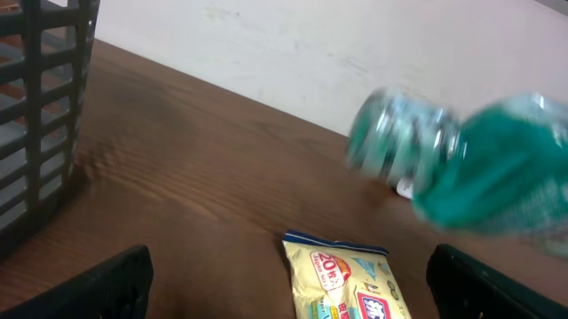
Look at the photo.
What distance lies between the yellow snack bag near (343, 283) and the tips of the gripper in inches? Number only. 7.4
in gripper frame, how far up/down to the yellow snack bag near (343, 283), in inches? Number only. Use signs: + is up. -5.6
